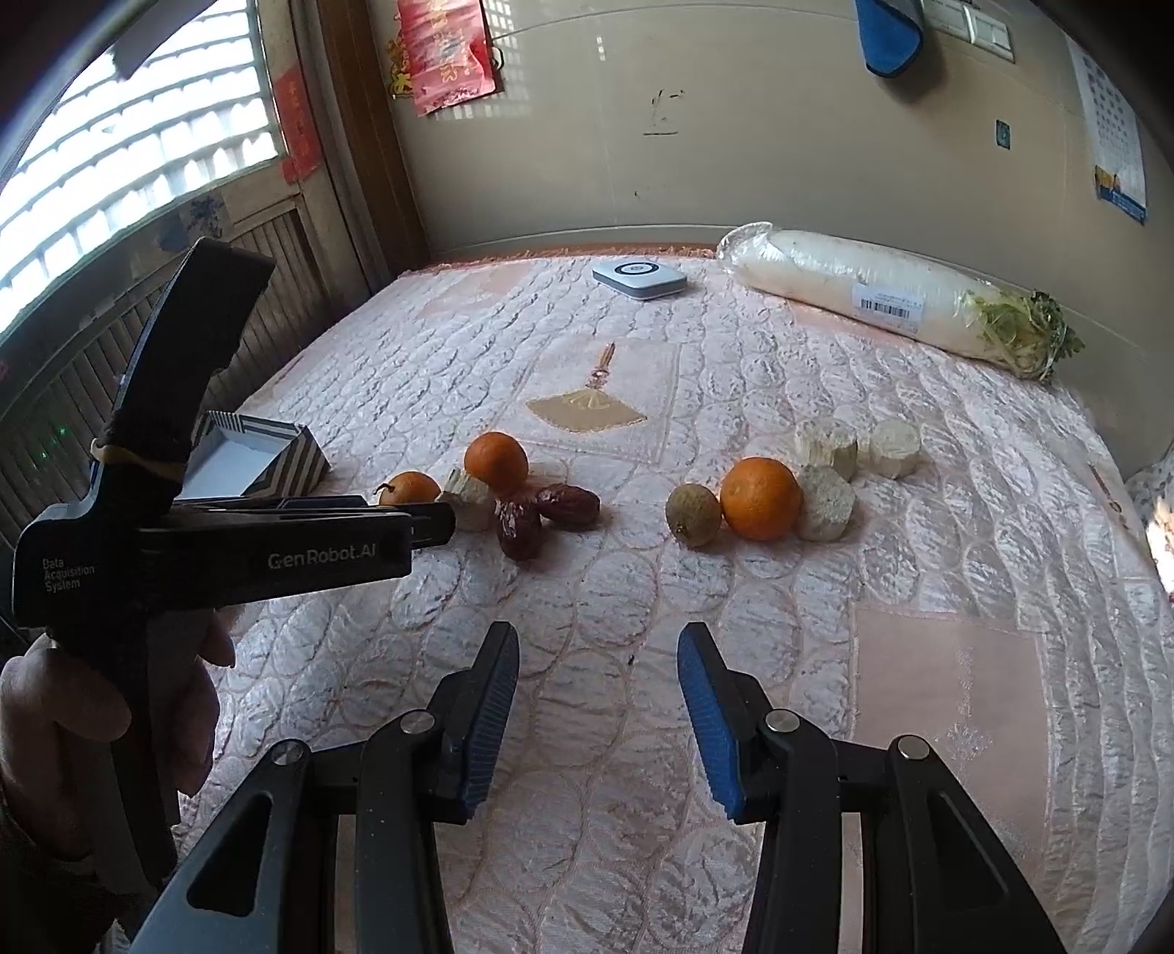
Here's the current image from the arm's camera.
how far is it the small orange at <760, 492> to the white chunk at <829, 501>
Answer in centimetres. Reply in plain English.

It's about 4 centimeters.

